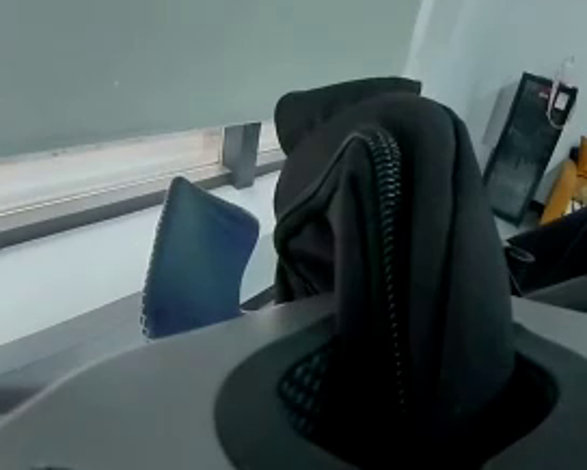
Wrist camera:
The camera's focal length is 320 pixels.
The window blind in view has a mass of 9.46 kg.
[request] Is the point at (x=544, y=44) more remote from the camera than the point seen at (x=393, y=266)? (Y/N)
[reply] Y
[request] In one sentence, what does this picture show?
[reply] It shows an indoor room seen past a dark, zippered fabric-like object in the foreground, with a blue chair-like shape and a window with a lowered blind behind it.
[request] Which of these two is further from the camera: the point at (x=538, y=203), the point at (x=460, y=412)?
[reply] The point at (x=538, y=203)
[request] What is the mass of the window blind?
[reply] 9.46 kg
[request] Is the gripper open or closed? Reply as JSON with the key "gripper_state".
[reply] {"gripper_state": "unclear"}
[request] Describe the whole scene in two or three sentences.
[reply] A black, fabric-looking object with a zipper-like line rises in the middle of the view, behind a smooth grey surface with a dark opening. To the left is a blue panel that looks like a chair back, in front of a window mostly covered by a pale grey-green blind. On the right, a dark rectangular object stands against a light wall, with something orange near it.
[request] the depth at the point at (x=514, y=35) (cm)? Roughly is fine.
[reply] 152 cm
